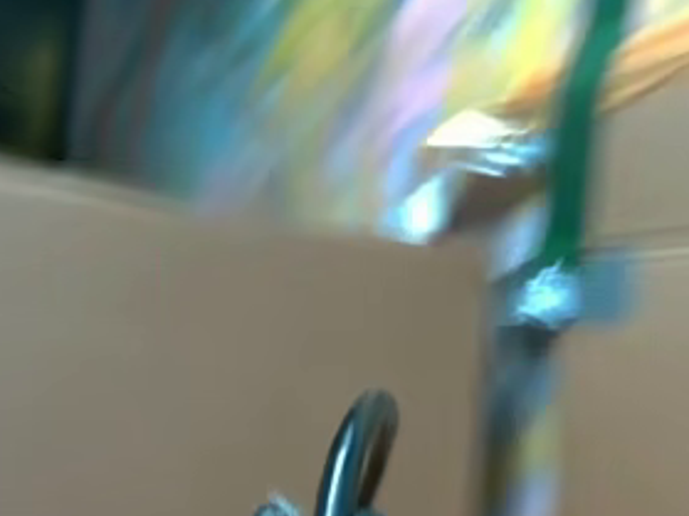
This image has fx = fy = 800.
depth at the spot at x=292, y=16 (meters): 1.007
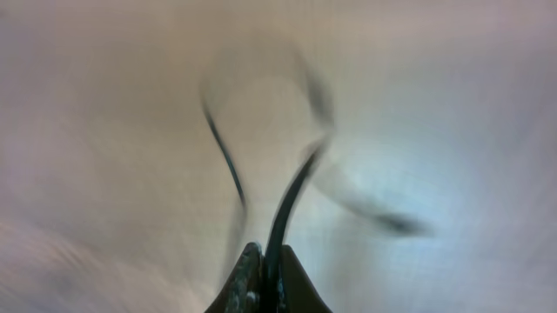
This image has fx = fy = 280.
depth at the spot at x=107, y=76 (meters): 0.448
